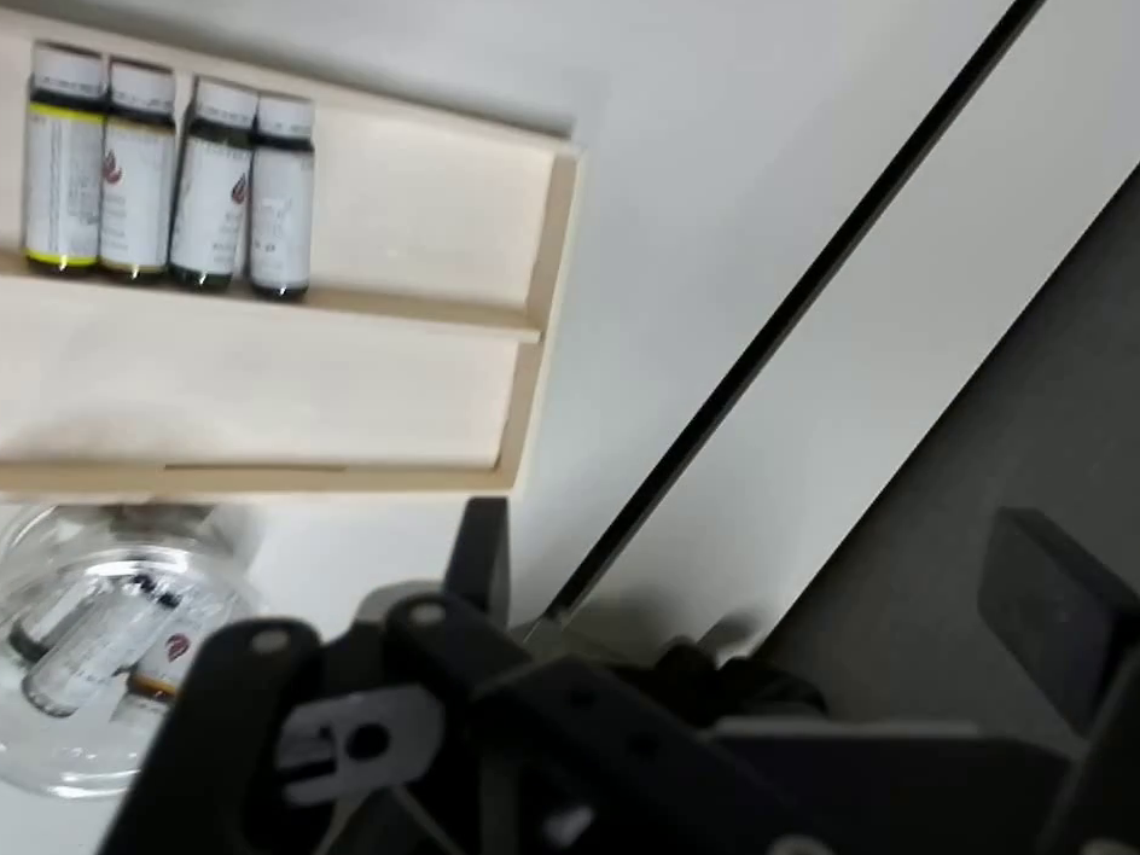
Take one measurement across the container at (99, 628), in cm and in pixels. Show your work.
Physical size ≈ 12.5 cm
Edges: (99, 504), (99, 797)
Size in the image = 797 − 504 = 293 px
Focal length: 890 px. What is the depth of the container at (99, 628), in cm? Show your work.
Distance from the camera = focal length × physical size / size in the image = 890 × 12.5 / 293 = 38.0 cm
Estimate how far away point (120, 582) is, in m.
0.358
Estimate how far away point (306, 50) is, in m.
0.358
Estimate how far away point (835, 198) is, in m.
0.500
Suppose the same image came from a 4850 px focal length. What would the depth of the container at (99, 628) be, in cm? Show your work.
Distance from the camera = focal length × physical size / size in the image = 4850 × 12.5 / 293 = 206.9 cm
